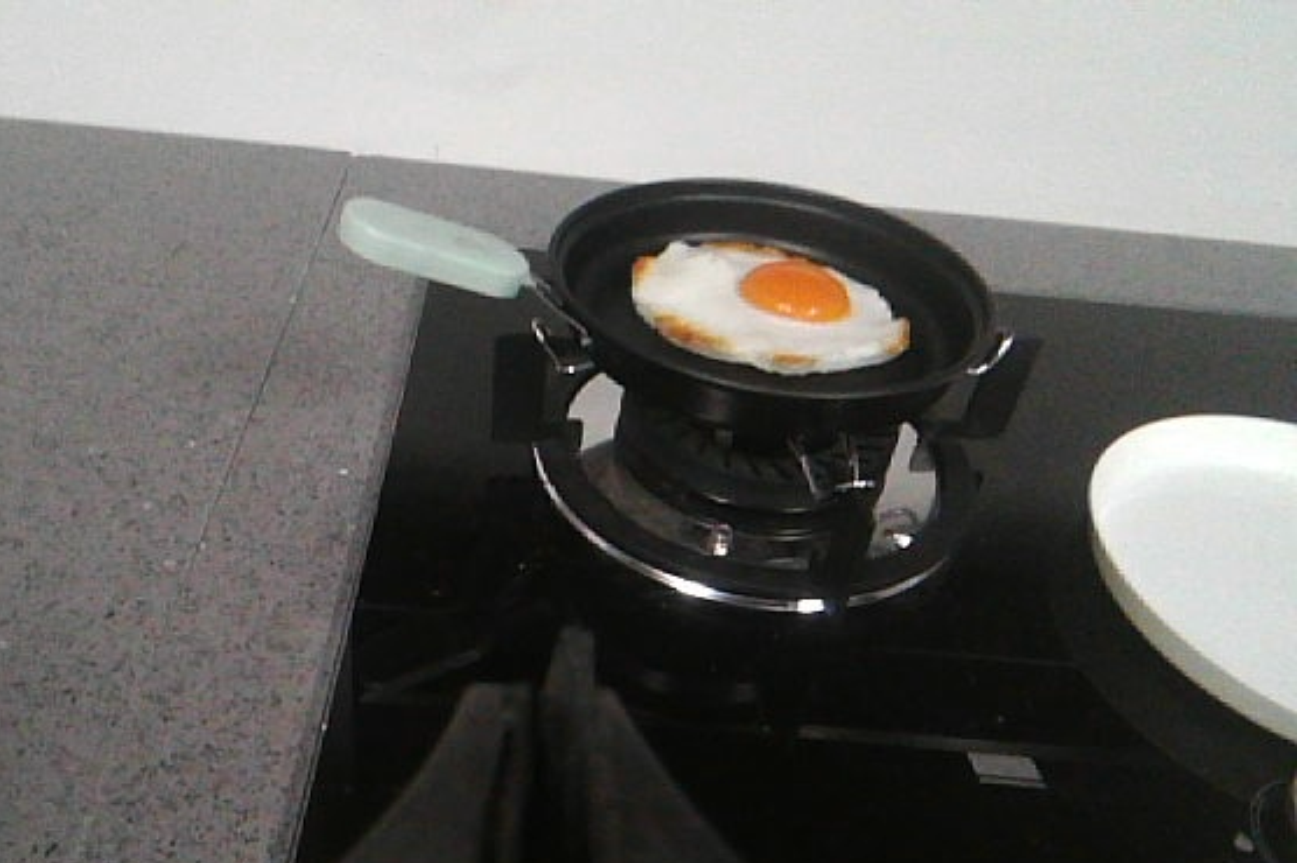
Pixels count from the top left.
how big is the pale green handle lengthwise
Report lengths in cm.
6.5
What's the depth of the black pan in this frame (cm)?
48.0
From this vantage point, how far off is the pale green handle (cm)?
36.6
